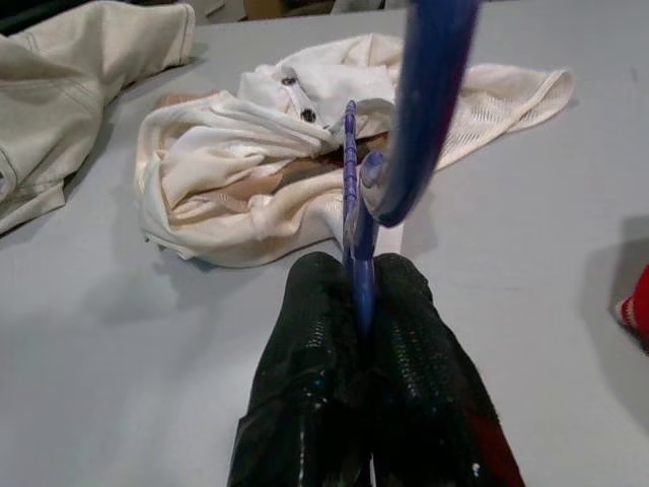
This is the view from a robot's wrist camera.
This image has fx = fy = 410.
Given the spot at (463, 282) and the spot at (115, 287), return the one closer to the camera.
I'd say the spot at (463, 282).
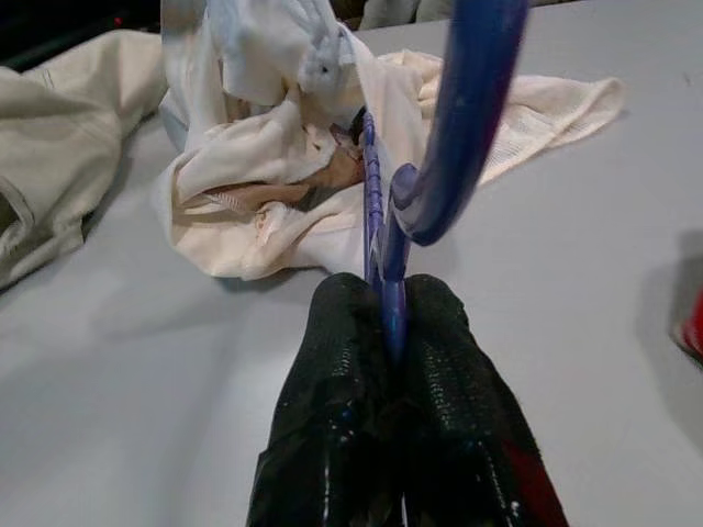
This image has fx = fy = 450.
Given the spot at (163, 488) and the white garment at (264, 187), return the one closer to the camera.
I'd say the spot at (163, 488).
